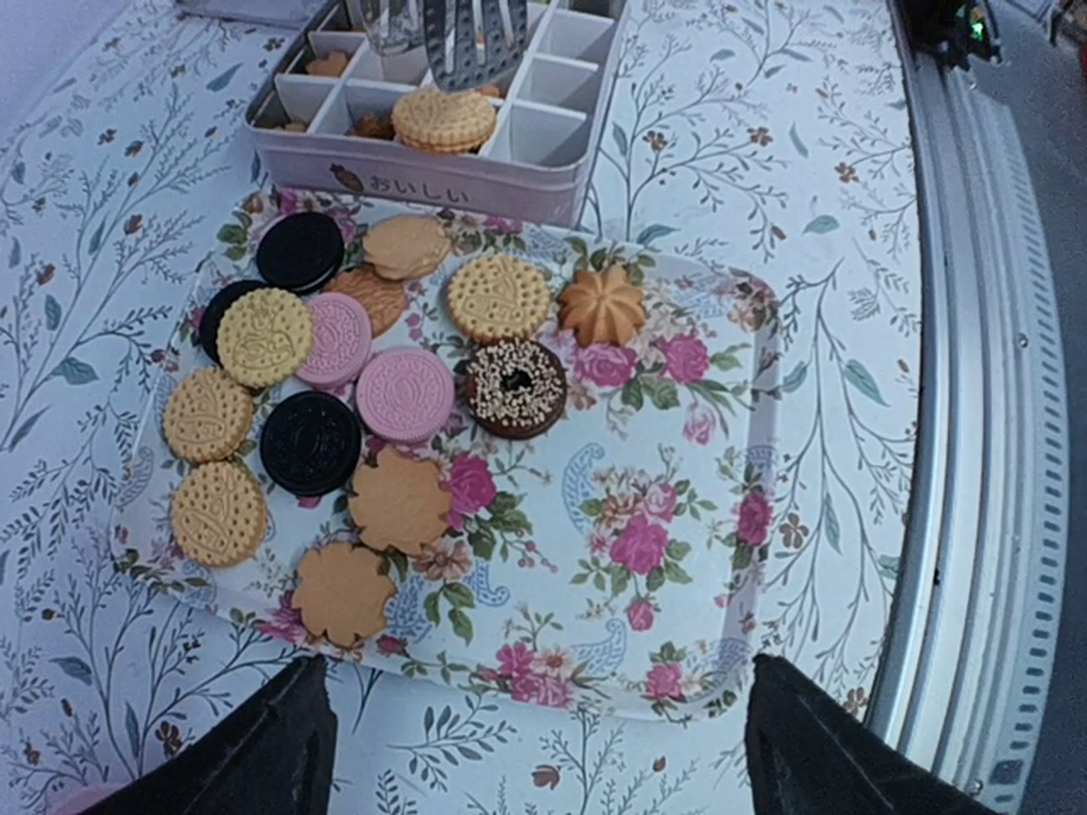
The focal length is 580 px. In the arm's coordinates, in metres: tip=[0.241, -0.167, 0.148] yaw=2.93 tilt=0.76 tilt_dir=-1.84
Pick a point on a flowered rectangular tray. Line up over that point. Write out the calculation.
Flowered rectangular tray: pixel (590, 578)
Going straight down, the gripper lands at: (522, 631)
Error right in the image ≈ 0.029 m
Error up in the image ≈ 0.023 m
Image right, in the arm's axes = (cos(yaw), sin(yaw)) = (cos(2.93), sin(2.93)) = (-0.978, 0.210)
Image up, in the arm's axes = (-sin(yaw), cos(yaw)) = (-0.210, -0.978)
Move = error right * image right + error up * image up = 0.029 * (-0.978, 0.210) + 0.023 * (-0.210, -0.978) = (-0.033, -0.016) m
Goal = tip + move = (0.241, -0.167) + (-0.033, -0.016) = (0.208, -0.183) m
Length of the move = sqrt((-0.033)^2 + (-0.016)^2) = 0.037 m
Lined up before the move (within 0.02 m)? 0.037 >= 0.02, so no
